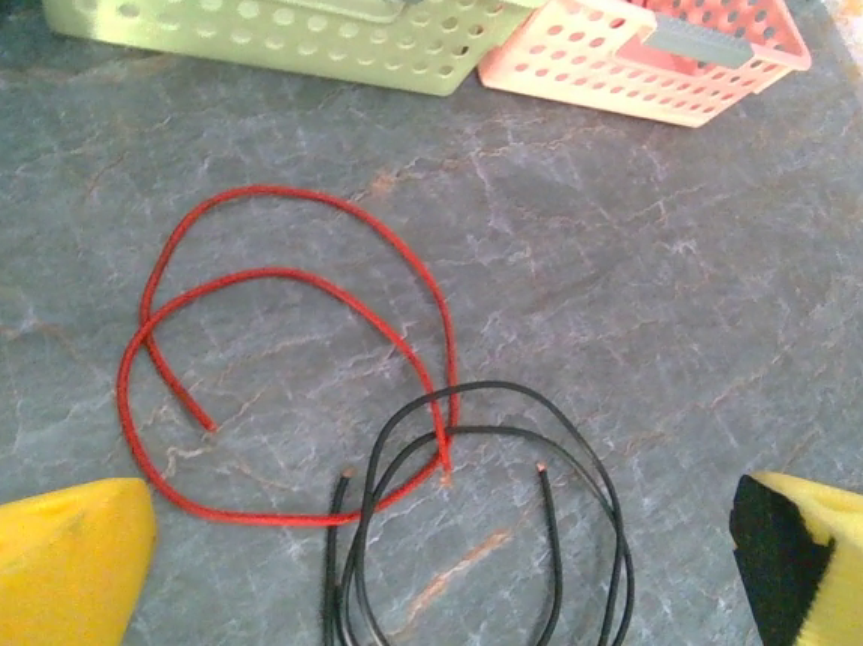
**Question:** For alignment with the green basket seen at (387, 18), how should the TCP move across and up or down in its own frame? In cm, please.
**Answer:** left: 2.4 centimeters / up: 6.5 centimeters

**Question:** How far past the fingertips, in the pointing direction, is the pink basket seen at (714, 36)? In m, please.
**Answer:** approximately 0.282 meters

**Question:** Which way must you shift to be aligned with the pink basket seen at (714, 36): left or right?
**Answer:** right

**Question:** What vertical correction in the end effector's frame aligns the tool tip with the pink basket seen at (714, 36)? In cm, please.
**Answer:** up: 5.5 centimeters

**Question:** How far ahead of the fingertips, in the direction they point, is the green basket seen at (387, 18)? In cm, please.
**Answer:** approximately 21.4 centimeters

